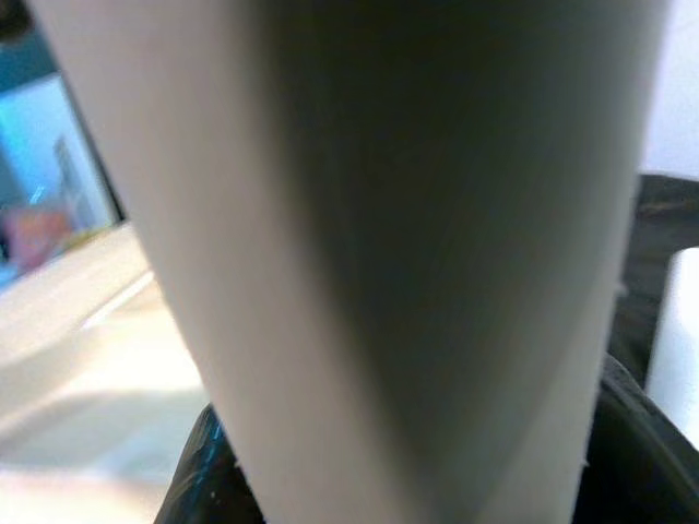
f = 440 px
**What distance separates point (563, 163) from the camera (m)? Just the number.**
0.044

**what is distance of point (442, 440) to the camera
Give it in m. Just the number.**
0.054

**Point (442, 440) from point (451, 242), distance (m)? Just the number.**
0.026

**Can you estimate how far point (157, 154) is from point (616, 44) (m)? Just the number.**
0.046

